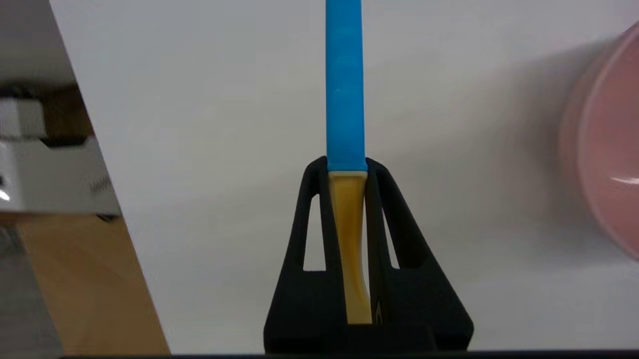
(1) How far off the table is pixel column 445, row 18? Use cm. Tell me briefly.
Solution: Its height is 0.0 cm.
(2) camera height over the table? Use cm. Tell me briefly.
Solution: The camera is at 25.2 cm.
